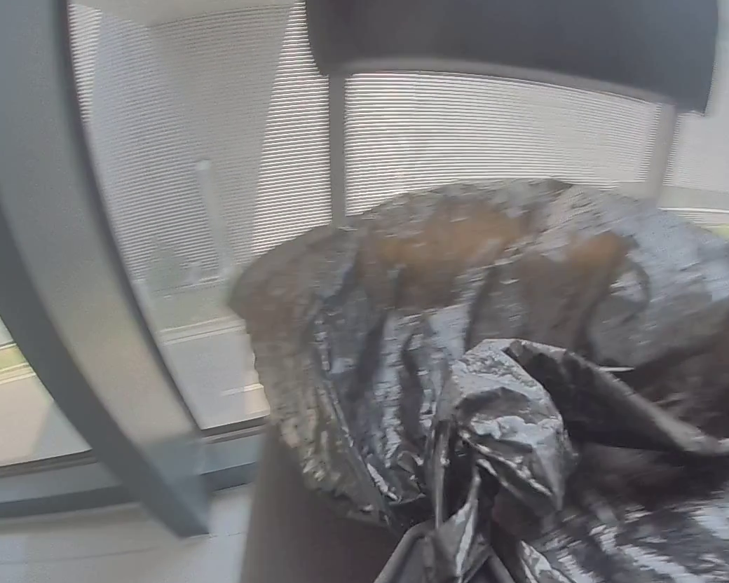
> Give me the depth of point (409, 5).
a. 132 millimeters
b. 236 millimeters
b
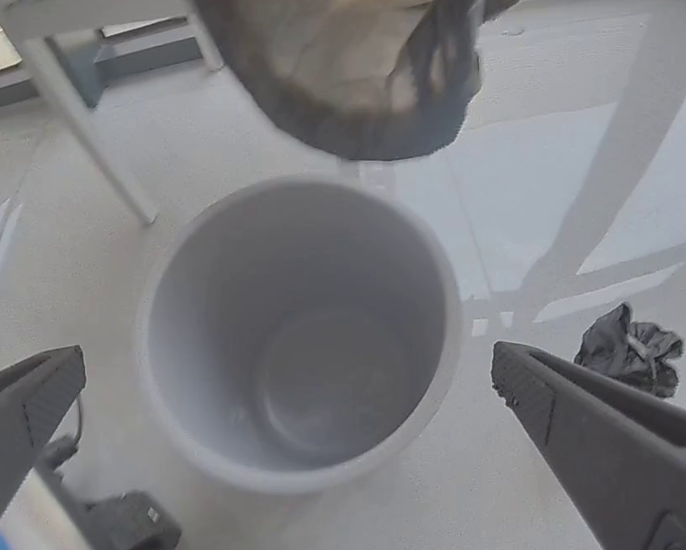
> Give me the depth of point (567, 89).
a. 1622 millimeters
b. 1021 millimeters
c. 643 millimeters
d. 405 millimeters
c
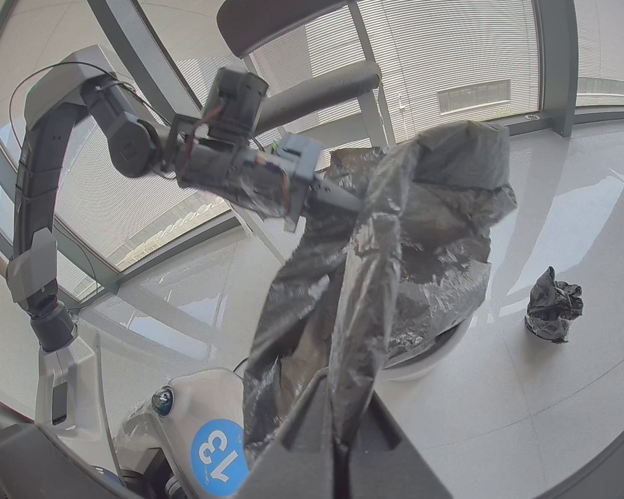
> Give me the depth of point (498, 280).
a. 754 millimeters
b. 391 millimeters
b
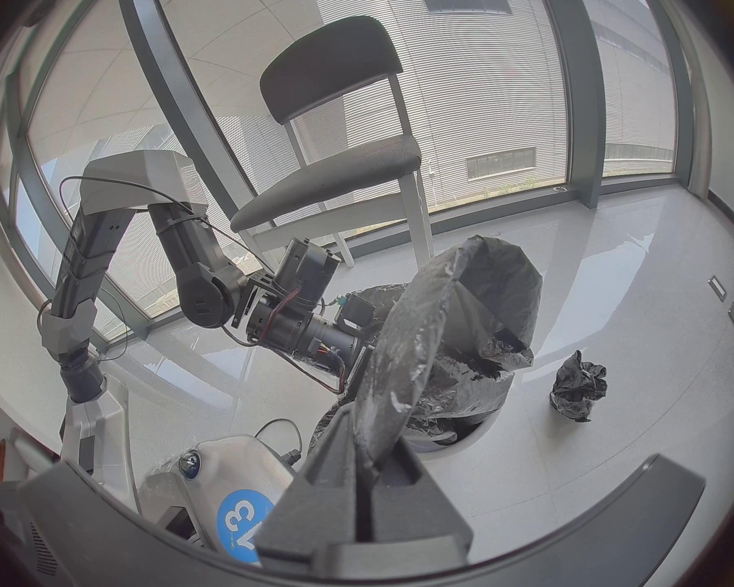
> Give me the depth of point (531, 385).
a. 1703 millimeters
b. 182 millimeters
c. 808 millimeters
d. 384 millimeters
d
